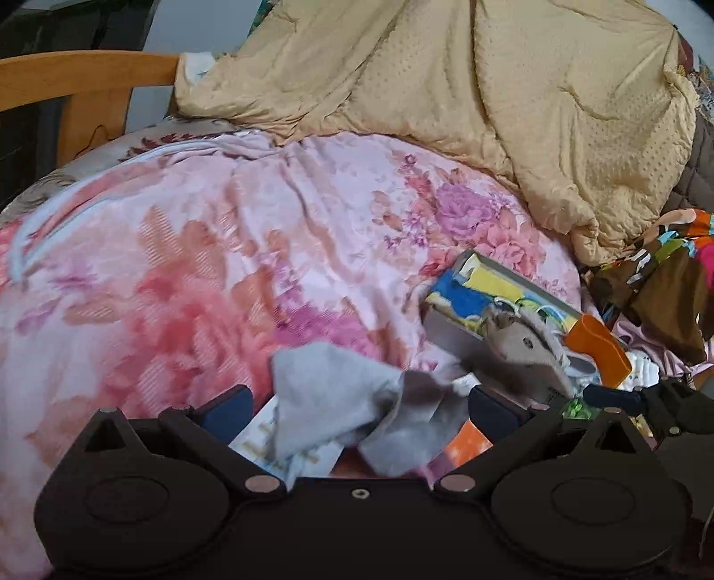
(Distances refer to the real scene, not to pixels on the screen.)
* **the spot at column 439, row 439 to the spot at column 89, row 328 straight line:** 207 mm
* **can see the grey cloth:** Y
